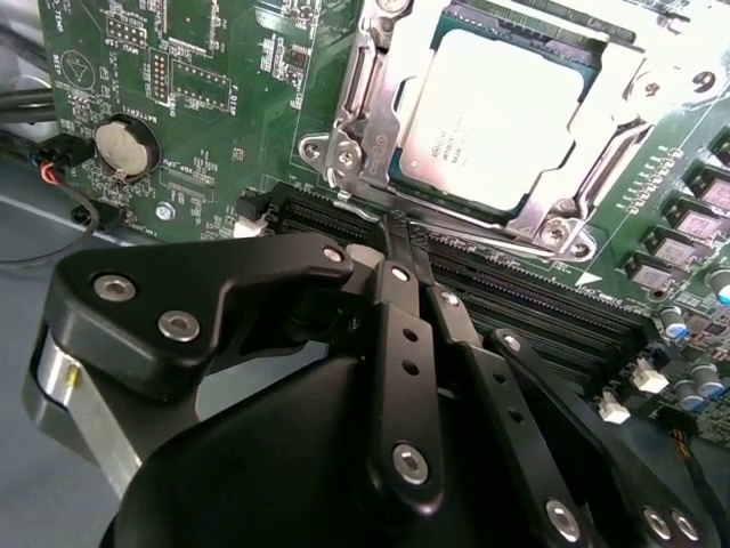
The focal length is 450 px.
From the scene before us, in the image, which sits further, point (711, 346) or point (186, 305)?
point (711, 346)

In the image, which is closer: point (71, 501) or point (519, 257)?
point (71, 501)

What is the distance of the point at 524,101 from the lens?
11.9 centimetres

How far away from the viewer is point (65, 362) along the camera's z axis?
0.070 m

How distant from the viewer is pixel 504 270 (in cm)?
15.8

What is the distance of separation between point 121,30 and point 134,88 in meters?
0.018

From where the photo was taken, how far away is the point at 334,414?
0.074 m

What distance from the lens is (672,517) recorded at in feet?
0.257

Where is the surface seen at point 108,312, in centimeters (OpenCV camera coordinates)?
(-3.8, 0.6, 6.7)

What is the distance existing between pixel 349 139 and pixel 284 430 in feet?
0.317

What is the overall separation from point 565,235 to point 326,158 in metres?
0.078

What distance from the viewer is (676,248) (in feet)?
0.440

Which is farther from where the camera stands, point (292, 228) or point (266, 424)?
point (292, 228)

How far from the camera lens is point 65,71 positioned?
153 millimetres

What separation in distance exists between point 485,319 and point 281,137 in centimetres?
9.9

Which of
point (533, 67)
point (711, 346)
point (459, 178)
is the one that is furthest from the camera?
point (711, 346)

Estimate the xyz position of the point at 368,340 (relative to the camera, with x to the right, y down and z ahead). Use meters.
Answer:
(0.001, 0.014, 0.093)

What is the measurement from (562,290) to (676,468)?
0.087 m

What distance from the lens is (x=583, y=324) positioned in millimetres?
163

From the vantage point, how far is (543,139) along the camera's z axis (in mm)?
125

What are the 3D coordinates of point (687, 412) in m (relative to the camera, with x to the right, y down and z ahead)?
(0.131, 0.057, 0.180)

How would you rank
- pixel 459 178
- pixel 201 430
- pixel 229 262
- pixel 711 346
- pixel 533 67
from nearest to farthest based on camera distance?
pixel 201 430 → pixel 229 262 → pixel 533 67 → pixel 459 178 → pixel 711 346
